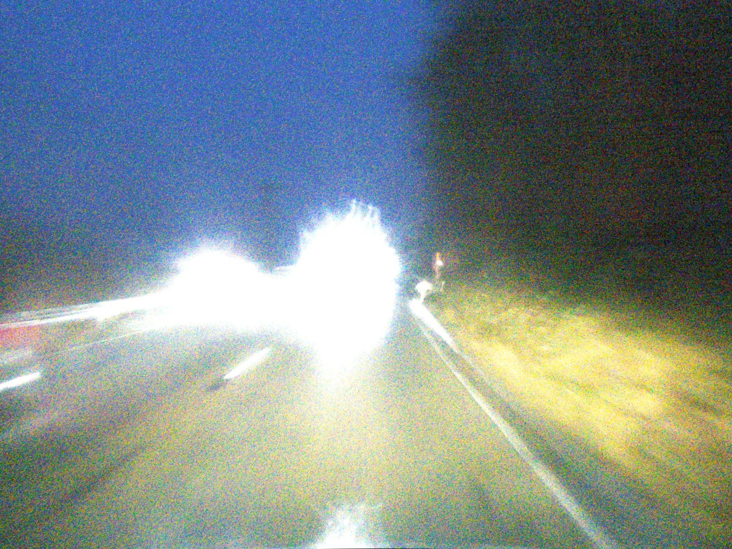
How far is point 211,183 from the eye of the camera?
33078mm

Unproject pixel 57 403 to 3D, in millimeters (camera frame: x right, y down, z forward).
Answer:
(-3042, 1217, 7359)

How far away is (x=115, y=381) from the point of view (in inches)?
399

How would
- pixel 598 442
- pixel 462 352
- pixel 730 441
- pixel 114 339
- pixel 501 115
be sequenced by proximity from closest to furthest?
pixel 730 441 → pixel 598 442 → pixel 462 352 → pixel 114 339 → pixel 501 115

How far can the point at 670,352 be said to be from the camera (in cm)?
822

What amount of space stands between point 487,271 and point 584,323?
1014 centimetres

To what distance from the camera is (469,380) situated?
35.0ft

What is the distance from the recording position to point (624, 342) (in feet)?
30.1

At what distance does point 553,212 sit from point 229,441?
15.0 metres

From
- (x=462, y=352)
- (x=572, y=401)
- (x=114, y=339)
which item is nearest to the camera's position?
(x=572, y=401)

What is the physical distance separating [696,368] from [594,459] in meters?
2.03

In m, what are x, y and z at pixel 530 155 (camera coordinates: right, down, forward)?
(4.55, -3.16, 20.41)

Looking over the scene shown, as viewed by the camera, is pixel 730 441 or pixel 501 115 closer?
pixel 730 441

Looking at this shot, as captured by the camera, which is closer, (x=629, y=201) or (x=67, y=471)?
(x=67, y=471)

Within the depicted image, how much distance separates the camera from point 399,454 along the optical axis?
6476 mm

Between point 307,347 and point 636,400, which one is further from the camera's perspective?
point 307,347

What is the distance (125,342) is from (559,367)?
964 centimetres

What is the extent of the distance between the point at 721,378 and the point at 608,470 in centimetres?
169

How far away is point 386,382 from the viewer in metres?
10.6

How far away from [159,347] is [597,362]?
8.56 meters

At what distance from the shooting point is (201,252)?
3327 centimetres

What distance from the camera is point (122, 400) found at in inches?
345

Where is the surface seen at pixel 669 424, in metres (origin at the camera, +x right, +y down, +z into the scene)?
(2.84, 1.34, 6.87)
